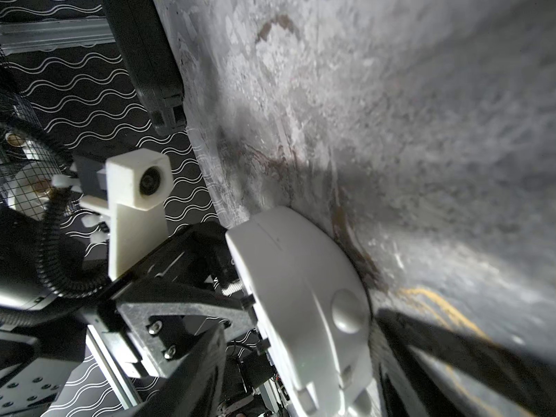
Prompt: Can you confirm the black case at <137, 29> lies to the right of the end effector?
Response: no

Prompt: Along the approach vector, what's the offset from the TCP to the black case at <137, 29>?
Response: 0.334 m

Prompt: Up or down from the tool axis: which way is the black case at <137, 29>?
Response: up

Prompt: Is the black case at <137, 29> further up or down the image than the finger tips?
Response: up

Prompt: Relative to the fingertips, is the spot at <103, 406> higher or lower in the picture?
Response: lower

